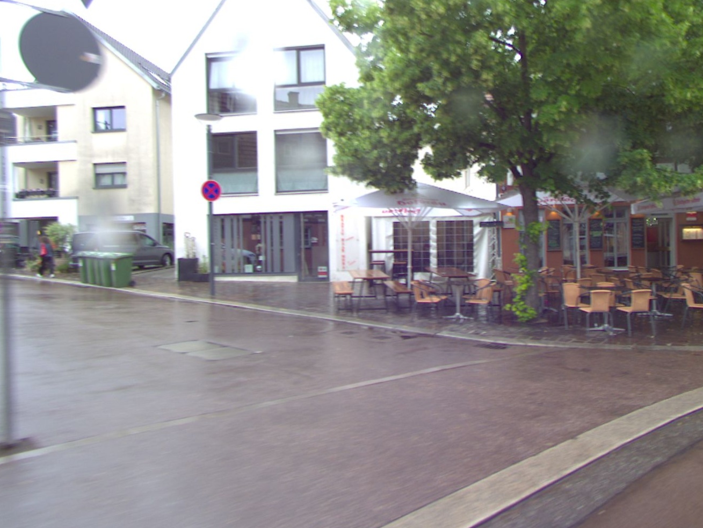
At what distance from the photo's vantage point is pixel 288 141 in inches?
893

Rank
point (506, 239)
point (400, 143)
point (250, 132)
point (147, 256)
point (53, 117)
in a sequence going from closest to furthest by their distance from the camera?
point (400, 143) < point (506, 239) < point (250, 132) < point (147, 256) < point (53, 117)

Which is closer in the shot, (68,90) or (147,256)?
(68,90)

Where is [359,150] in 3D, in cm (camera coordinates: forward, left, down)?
(1094, -17, -225)

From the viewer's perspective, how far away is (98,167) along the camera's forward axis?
92.0ft

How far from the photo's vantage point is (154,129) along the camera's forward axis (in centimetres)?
2743

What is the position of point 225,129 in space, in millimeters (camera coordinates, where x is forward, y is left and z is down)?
(18985, 4470, -4598)

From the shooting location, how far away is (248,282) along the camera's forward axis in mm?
18886

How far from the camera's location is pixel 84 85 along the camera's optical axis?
4131 millimetres

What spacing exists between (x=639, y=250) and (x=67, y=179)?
26.9 meters

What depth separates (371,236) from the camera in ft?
63.9

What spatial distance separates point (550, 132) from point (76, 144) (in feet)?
87.6

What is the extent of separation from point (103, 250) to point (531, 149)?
14.5 m

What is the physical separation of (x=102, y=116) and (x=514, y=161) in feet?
80.8

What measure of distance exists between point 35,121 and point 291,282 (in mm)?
21447

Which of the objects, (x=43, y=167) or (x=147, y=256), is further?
(x=43, y=167)

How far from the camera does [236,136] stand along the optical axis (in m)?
21.6

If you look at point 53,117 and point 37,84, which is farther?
point 53,117

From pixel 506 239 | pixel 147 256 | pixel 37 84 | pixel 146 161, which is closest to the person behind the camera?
pixel 37 84

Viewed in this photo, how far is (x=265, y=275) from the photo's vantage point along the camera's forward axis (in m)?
18.9

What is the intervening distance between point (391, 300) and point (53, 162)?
25026 mm

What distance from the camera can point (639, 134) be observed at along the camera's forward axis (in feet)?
29.8

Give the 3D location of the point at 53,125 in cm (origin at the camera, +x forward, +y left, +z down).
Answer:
(3089, 1707, -765)
